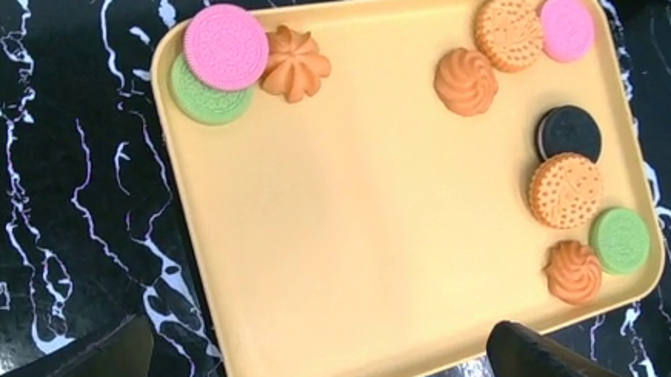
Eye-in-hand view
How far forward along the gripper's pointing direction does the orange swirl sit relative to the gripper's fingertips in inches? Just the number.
8.4
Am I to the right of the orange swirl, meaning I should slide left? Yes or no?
yes
